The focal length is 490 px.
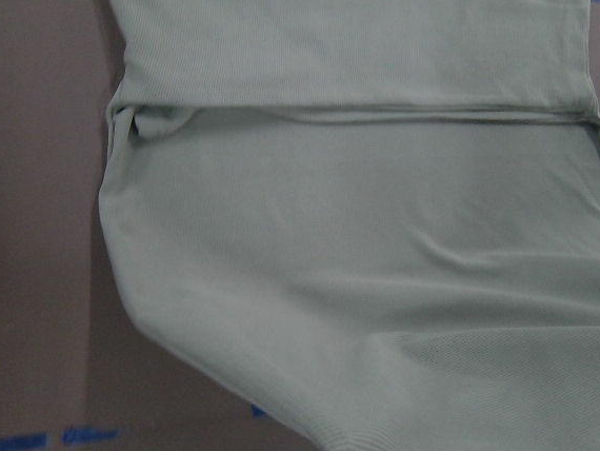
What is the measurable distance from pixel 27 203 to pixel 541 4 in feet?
1.757

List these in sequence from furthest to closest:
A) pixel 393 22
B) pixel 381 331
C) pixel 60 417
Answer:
pixel 393 22, pixel 381 331, pixel 60 417

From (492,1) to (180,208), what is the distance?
0.383 m

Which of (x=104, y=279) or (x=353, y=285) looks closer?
(x=104, y=279)

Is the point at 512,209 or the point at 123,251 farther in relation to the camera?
the point at 512,209

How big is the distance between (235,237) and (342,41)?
207mm

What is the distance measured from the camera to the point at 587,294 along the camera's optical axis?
49.5cm

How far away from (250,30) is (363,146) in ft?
0.465

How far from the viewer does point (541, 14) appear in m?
0.522

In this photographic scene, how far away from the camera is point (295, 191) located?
420 mm

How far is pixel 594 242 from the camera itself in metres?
0.506

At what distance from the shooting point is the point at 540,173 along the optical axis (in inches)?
19.60

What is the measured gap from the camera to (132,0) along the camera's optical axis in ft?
1.307

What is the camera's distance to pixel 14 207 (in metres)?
0.359

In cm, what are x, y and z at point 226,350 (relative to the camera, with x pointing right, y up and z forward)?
(-4.0, -6.8, 26.6)

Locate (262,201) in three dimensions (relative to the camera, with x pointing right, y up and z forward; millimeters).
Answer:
(-31, 20, 411)

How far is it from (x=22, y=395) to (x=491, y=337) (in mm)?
378

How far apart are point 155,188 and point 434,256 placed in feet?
0.831

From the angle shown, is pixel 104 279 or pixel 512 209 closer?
pixel 104 279

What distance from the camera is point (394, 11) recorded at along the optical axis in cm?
46.9

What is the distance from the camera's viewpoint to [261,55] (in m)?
0.426

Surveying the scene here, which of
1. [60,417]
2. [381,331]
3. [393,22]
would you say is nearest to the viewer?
[60,417]

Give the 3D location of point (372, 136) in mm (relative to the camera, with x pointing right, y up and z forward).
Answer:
(66, 82, 448)
